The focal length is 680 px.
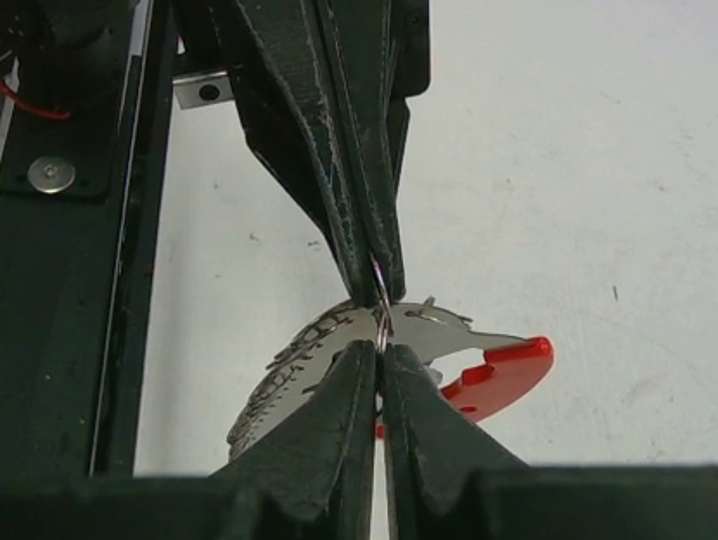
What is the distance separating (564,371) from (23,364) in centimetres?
35.8

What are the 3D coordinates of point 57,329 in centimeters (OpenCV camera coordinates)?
(-18.7, 3.7, 43.1)

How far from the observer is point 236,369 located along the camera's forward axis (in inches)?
17.43

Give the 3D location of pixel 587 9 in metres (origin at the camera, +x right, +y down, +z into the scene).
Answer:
(0.229, -0.261, 0.671)

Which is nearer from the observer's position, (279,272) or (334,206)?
(334,206)

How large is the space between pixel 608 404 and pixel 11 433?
1.271 ft

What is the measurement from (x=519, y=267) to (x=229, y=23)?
37.8 centimetres

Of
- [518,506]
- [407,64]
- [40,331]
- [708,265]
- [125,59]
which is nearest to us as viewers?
[518,506]

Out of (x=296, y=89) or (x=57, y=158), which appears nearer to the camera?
(x=296, y=89)

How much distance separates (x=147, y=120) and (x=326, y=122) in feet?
1.309

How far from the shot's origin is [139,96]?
0.524 metres

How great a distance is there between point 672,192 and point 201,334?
1.356ft

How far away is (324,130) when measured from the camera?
0.156m

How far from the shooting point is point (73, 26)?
40.6 centimetres

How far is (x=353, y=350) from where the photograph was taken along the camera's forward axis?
0.138 meters

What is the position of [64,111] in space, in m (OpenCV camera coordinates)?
(-0.208, -0.112, 0.491)

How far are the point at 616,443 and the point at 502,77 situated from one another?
1.082ft

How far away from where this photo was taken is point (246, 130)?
20.2 cm

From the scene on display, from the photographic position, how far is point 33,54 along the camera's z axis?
44.0 cm

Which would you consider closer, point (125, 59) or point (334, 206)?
point (334, 206)

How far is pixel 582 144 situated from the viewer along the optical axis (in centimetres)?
58.7

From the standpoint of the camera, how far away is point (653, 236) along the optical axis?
556 millimetres

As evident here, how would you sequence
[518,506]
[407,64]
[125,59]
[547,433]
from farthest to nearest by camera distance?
[125,59]
[547,433]
[407,64]
[518,506]
